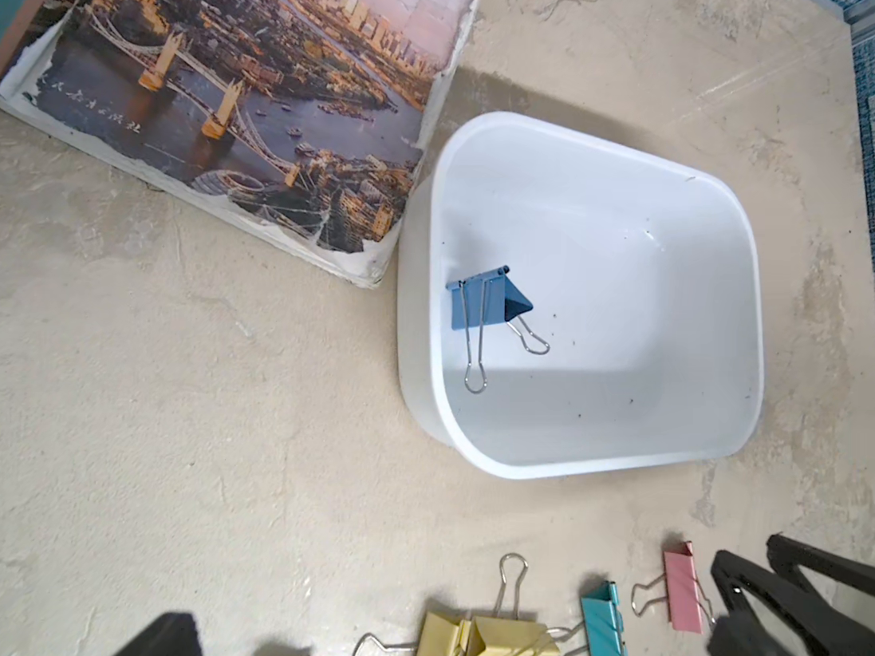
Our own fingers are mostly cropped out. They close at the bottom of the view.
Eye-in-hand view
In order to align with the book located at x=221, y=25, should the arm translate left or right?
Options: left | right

left

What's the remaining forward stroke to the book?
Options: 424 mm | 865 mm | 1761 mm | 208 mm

208 mm

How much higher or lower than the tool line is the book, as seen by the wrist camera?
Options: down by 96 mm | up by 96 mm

up by 96 mm

